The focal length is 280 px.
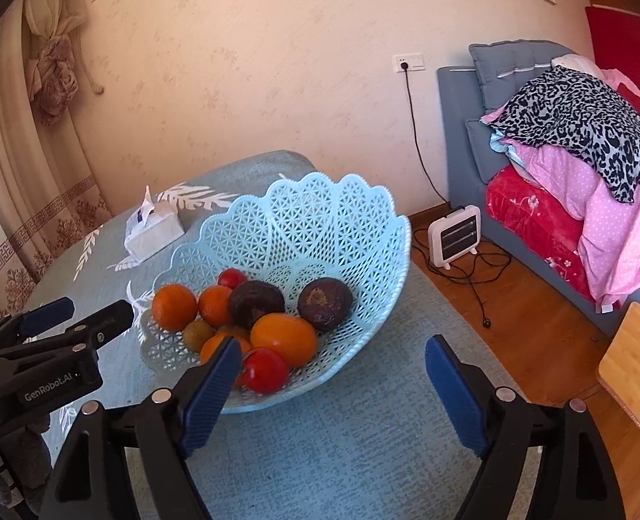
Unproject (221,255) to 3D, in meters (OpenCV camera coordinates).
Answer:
(-0.098, -0.005, 0.265)

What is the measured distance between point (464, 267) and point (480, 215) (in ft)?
0.970

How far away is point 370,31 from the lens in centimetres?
92.9

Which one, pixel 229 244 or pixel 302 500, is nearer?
pixel 302 500

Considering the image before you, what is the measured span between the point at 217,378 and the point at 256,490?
0.309 ft

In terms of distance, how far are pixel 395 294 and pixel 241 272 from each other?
0.508ft

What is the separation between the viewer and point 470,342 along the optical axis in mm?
154

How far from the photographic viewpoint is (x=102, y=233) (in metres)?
0.487

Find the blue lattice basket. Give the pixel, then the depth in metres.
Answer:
(315, 223), 0.257 metres

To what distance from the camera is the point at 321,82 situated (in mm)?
1021

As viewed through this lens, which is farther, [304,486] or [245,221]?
[245,221]

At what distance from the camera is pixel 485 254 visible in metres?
1.201

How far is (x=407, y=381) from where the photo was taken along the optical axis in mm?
145

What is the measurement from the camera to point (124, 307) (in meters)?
0.138

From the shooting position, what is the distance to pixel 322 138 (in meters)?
1.157

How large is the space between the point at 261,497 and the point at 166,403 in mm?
101

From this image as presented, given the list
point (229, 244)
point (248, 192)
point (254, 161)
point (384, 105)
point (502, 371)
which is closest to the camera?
point (502, 371)

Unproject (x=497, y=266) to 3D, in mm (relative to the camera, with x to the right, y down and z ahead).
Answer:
(840, 27, 1124)
